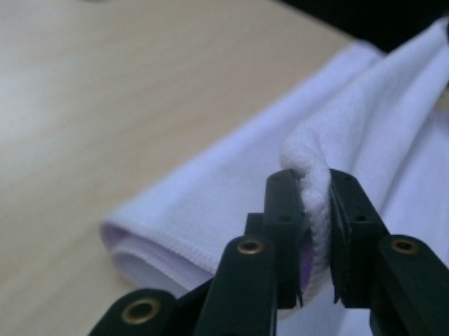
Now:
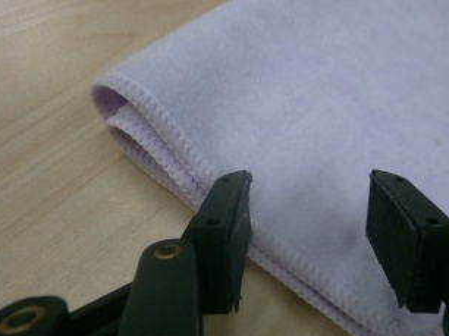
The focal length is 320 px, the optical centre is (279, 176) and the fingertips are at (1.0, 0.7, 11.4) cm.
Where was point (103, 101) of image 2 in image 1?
[107, 237]
